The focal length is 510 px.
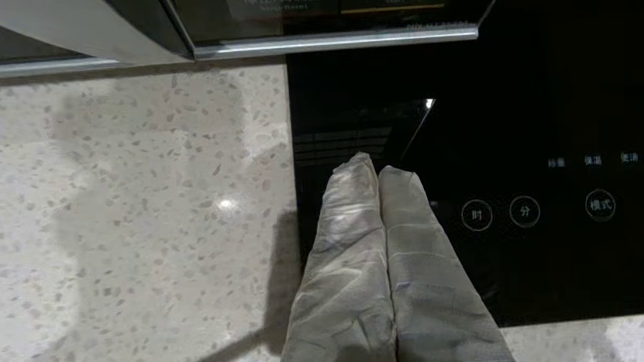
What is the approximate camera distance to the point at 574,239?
20.0 centimetres

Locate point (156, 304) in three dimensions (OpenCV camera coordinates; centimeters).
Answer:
(-6.4, 4.8, 19.6)

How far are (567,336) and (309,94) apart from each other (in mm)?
140

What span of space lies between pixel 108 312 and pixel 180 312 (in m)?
0.028

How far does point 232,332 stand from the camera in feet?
0.637

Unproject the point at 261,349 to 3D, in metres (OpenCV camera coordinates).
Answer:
(-0.023, 0.065, 0.193)

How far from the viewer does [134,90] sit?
0.693 ft

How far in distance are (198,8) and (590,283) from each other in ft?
0.572

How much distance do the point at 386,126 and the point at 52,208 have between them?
0.137m

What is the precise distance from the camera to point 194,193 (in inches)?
8.03

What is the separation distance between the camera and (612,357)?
19.2cm

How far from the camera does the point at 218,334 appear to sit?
19.4 centimetres

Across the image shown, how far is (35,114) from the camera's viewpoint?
0.683 feet

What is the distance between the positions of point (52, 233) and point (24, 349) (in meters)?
0.045

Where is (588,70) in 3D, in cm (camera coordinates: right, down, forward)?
(11.2, -4.6, 21.4)

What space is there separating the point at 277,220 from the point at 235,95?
5.5 centimetres

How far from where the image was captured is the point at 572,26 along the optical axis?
218 mm

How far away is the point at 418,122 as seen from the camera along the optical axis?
208mm
